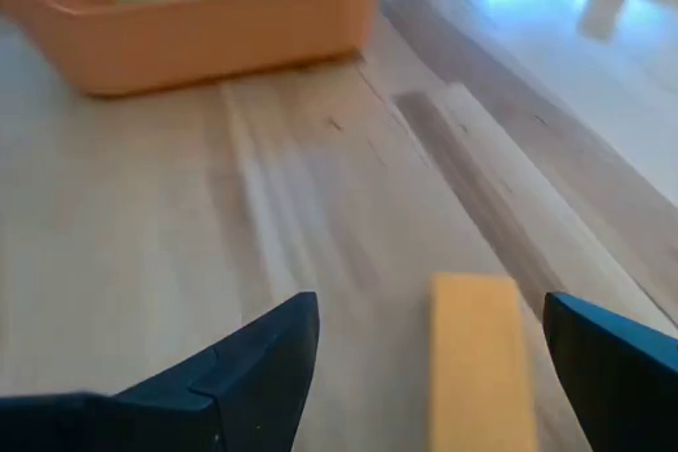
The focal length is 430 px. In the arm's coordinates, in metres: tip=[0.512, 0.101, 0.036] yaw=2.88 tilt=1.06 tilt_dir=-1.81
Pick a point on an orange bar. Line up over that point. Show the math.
Orange bar: at (478, 372)
Spot straight below the gripper: (435, 353)
Offset right in the image ≈ 0.013 m
Offset up in the image ≈ -0.006 m
Image right, in the arm's axes = (cos(yaw), sin(yaw)) = (cos(2.88), sin(2.88)) = (-0.966, 0.259)
Image up, in the arm's axes = (-sin(yaw), cos(yaw)) = (-0.259, -0.966)
Move = offset right * image right + offset up * image up = 0.013 * (-0.966, 0.259) + (-0.006) * (-0.259, -0.966) = (-0.011, 0.009) m
New position = tip + move = (0.512, 0.101) + (-0.011, 0.009) = (0.501, 0.110) m
Distance to move = sqrt((-0.011)^2 + 0.009^2) = 0.014 m
Already lined up (within 0.02 m)? 0.014 < 0.02, so yes
